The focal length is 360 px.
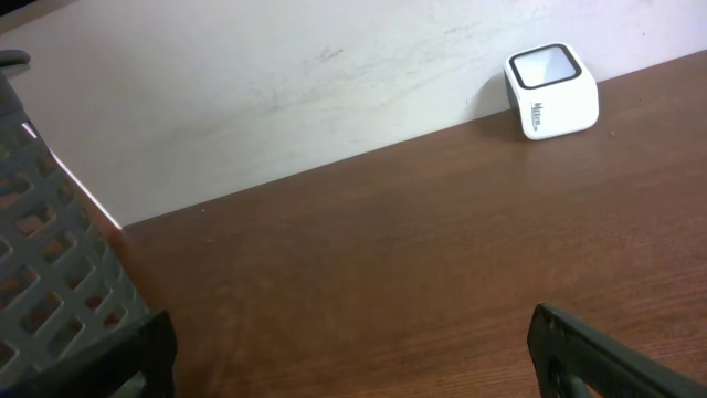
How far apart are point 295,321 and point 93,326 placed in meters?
0.157

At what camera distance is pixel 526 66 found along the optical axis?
0.490 meters

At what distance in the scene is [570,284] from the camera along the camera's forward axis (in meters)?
0.272

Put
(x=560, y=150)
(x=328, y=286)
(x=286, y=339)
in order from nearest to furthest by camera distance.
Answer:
(x=286, y=339) → (x=328, y=286) → (x=560, y=150)

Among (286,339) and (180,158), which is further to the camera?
(180,158)

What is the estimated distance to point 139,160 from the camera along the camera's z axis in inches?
25.68

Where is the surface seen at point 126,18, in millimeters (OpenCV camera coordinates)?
(-343, -272, 533)

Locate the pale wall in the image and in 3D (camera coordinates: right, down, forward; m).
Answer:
[276,76], at (-0.125, -0.196, 0.572)

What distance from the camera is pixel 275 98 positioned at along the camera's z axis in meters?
0.591

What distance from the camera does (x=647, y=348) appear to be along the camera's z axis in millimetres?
218

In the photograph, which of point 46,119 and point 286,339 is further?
point 46,119

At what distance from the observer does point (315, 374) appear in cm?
28.1

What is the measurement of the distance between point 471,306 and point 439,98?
0.394 m

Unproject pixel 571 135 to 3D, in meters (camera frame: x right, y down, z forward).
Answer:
(0.275, -0.081, 0.451)

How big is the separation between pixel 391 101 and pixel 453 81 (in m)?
0.103

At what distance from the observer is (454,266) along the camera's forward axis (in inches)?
12.83

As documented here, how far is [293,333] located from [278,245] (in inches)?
5.87

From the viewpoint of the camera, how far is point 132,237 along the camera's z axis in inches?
25.85
